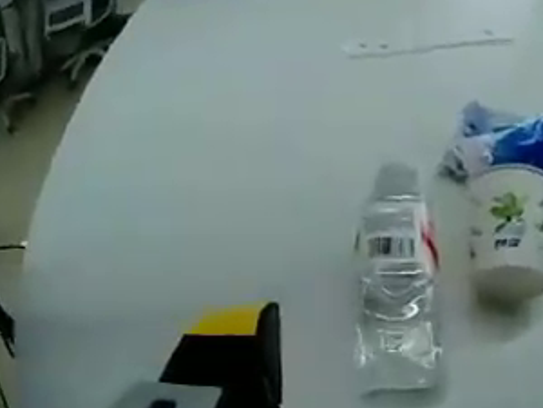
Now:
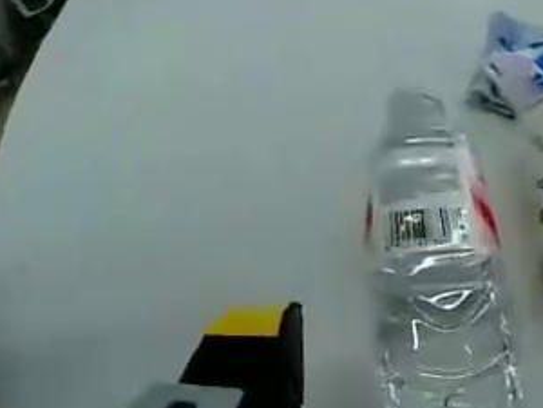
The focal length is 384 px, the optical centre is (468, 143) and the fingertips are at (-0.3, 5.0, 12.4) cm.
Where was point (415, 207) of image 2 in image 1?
[385, 235]
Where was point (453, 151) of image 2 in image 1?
[414, 204]
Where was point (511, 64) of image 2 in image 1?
[470, 146]
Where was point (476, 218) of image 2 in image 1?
[424, 248]
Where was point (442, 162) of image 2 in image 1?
[405, 210]
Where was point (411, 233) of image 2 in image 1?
[381, 250]
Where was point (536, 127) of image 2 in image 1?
[476, 192]
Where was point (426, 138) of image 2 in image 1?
[399, 196]
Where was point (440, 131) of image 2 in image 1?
[410, 192]
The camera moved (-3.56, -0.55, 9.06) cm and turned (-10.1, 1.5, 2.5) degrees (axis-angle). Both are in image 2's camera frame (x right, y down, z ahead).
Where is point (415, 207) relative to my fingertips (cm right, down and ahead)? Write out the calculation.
In image 1: (385, 235)
Lens distortion: too large to triangulate
Estimated depth ≈ 14.2 cm
Right of the camera = (x - centre x) · depth / focal length = (415 - 468) · 14.2 / 384 = -2.0 cm
Down from the camera = (y - centre y) · depth / focal length = (207 - 143) · 14.2 / 384 = 2.4 cm
Offset = (right, down, depth) - fingertips = (-2.0, 2.4, 14.2) - (-0.3, 5.0, 12.4) = (-1.7, -2.6, 1.8) cm
Is that point where the fingertips would close? no
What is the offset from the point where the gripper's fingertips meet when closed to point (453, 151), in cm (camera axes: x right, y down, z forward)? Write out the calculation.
In image 1: (414, 204)
Lens distortion: small
Corrected for the turn = (414, 204) rotated by (10.1, -1.5, -2.5) degrees = (406, 138)
Disparity in x = 406 - 453 = -47 px
Pixels from centre = 406 - 468 = -62 px
Depth = (focal length · move right - pixels from centre · move ahead) / disparity = (384 · (-3.56) - (-62) · 9.06) / (-47) = (-1367.04 - (-561.72)) / (-47) = -805.32 / (-47) = 17.1 cm
Right of the camera = (x - centre x) · depth / focal length = (453 - 468) · 17.1 / 384 = -0.7 cm
Down from the camera = (y - centre y) · depth / focal length = (151 - 143) · 17.1 / 384 = 0.4 cm
Offset = (right, down, depth) - fingertips = (-0.7, 0.4, 17.1) - (-0.3, 5.0, 12.4) = (-0.4, -4.6, 4.7) cm
Is that point where the fingertips would close? no
